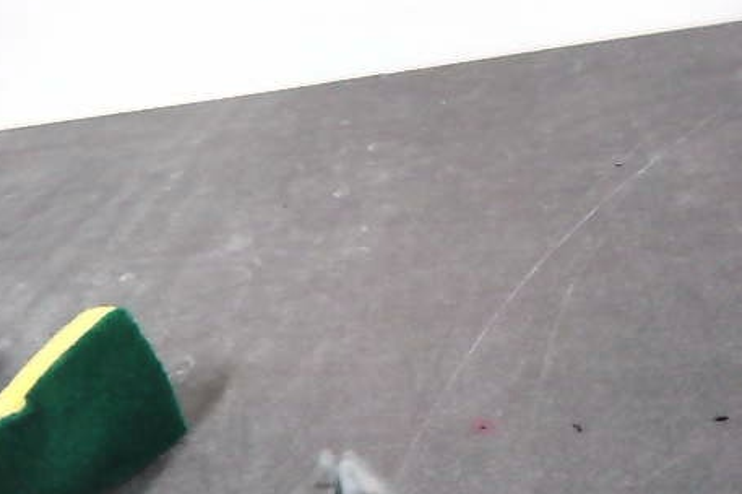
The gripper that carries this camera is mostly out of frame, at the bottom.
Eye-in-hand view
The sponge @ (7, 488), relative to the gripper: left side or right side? It's left for the sponge @ (7, 488).
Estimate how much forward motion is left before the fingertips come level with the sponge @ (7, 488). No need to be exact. Close to 10 cm.
